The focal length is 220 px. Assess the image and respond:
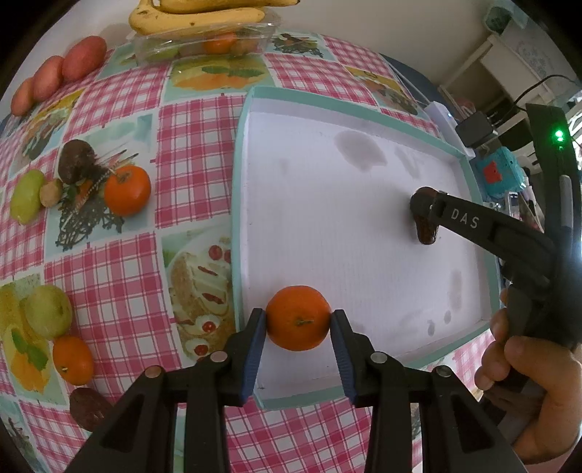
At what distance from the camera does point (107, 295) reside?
4.54 inches

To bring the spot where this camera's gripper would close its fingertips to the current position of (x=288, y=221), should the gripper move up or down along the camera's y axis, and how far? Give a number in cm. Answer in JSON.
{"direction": "up", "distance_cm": 6.0}

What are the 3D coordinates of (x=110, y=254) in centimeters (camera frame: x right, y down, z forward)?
(-13.4, -0.2, 12.1)

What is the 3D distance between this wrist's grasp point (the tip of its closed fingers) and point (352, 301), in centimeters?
5.5

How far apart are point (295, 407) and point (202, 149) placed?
0.201 metres

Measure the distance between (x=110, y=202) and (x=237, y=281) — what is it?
106 mm

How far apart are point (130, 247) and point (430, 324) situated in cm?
26.6

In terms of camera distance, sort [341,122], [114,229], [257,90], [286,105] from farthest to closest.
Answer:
[341,122]
[286,105]
[257,90]
[114,229]

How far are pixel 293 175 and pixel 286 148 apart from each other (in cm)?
2.8

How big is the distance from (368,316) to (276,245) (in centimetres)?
8.9

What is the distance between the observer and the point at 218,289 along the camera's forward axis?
141 millimetres

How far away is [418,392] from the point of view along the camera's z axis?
58 mm

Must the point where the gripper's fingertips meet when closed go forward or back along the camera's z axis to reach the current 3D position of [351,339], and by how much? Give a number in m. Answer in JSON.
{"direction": "back", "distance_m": 0.044}

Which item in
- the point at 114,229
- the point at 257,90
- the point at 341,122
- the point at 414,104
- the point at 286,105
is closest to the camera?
the point at 114,229

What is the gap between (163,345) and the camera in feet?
0.400

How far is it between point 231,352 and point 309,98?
203mm

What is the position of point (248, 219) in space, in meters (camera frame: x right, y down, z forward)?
(-0.032, -0.026, 0.152)

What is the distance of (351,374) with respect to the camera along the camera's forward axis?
0.070 metres

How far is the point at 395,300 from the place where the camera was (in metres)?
0.175

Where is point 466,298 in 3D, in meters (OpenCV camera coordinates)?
(0.208, 0.051, 0.209)

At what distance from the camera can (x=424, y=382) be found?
61mm

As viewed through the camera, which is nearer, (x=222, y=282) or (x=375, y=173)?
(x=222, y=282)

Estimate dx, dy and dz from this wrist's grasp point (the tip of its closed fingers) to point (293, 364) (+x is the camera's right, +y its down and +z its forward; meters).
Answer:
(-0.001, 0.039, 0.011)

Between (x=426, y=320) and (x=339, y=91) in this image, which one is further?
(x=339, y=91)

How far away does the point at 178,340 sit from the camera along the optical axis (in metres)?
0.126

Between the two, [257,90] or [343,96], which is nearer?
[257,90]

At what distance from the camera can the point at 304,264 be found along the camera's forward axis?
157 mm
